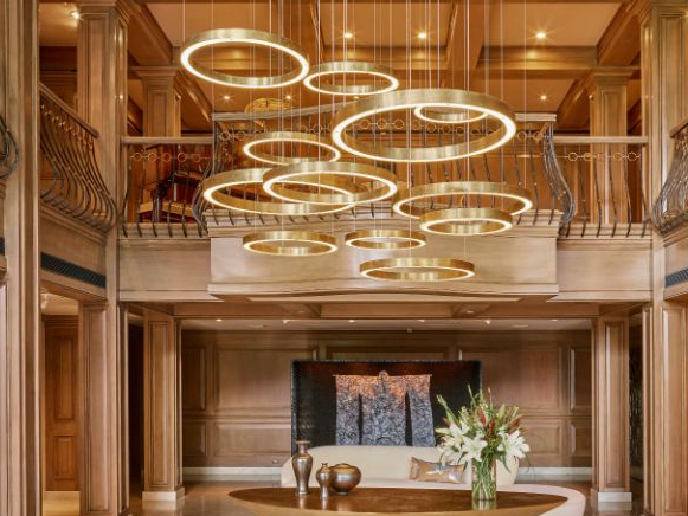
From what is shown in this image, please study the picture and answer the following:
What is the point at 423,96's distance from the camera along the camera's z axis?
526cm

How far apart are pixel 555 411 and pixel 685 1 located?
23.9ft

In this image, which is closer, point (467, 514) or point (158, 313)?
point (467, 514)

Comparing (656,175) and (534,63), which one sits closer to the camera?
(656,175)

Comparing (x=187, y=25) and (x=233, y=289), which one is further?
(x=187, y=25)

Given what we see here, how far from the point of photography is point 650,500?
10.8m

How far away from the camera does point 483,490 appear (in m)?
6.79

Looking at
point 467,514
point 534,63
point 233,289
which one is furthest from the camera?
point 534,63

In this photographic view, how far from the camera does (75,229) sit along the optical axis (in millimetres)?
9596

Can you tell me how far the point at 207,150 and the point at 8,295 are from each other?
8073 millimetres

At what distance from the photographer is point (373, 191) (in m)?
7.15

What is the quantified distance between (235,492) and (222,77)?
257cm

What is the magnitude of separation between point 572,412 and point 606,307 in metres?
4.19

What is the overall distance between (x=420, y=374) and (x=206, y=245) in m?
6.36

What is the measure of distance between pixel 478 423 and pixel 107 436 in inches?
196

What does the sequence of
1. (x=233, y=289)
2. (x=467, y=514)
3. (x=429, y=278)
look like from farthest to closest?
(x=233, y=289) > (x=429, y=278) > (x=467, y=514)

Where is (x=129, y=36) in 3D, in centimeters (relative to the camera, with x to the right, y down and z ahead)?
(-249, -258, 1264)

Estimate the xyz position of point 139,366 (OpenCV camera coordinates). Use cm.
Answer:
(-323, 170, 1743)

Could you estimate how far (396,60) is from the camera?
572 inches

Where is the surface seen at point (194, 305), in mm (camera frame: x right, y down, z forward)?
(-1721, 549, 12687)

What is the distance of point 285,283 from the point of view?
9844 mm

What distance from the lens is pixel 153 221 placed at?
10.8 metres

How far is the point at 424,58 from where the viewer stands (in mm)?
14434
